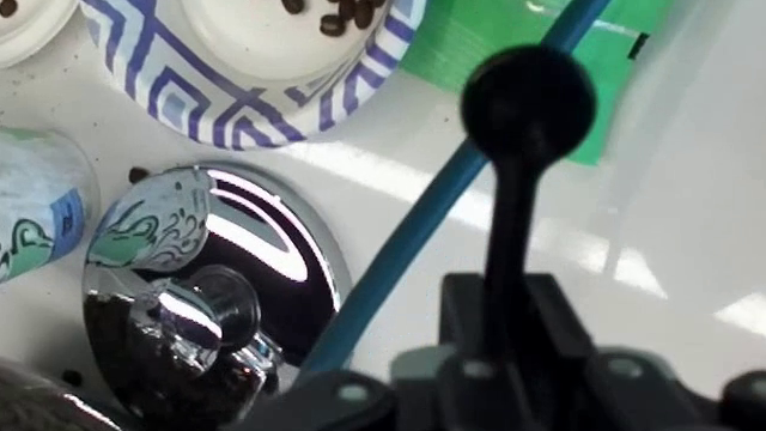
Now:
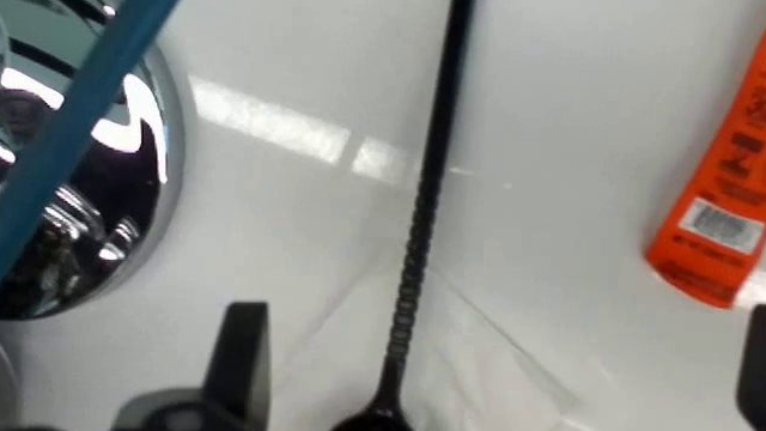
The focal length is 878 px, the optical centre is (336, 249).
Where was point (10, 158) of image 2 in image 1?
[214, 329]
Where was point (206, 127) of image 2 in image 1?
hidden
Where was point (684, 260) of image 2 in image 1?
out of view
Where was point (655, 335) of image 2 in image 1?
out of view
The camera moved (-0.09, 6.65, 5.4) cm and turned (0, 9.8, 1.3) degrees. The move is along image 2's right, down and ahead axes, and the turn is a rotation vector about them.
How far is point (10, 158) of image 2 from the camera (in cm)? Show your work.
Same point in image 1: (214, 329)
Lens distortion: small
With the camera's turn undone = (214, 329) rotated by (0, -9.8, -1.3) degrees = (58, 337)
Shift in y = 337 - 158 = 179 px
Pixels from centre = 337 - 249 = 88 px
Depth = (focal length × move down - pixels from centre × move ahead) / shift = (878 × 6.65 - 88 × 5.4) / 179 = (5838.7 - 475.2) / 179 = 5363.5 / 179 = 30.0 cm
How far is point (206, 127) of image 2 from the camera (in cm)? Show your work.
Same point in image 1: hidden, so can't triangulate
Depth by eye ≈ 30.2 cm
